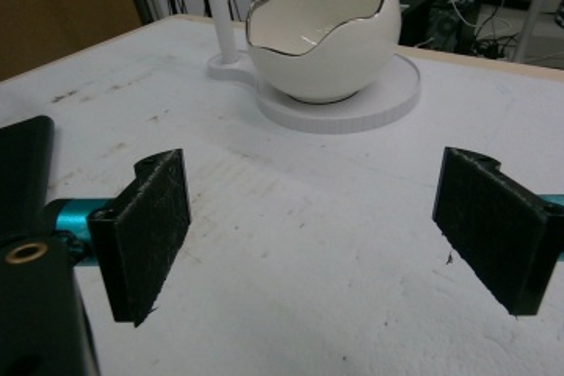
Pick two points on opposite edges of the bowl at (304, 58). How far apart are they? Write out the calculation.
Actual size ≈ 11.9 cm
Edge pixels: (249, 51), (394, 51)
Size in the image = 394 - 249 = 145 px
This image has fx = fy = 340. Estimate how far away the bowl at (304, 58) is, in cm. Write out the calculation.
Depth = focal length * actual size / size in the image = 340 * 11.9 / 145 = 27.9 cm
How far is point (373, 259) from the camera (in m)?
0.193
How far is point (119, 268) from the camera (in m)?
0.073
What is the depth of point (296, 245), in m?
0.207
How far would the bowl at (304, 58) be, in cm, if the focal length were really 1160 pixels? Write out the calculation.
Depth = focal length * actual size / size in the image = 1160 * 11.9 / 145 = 95.2 cm
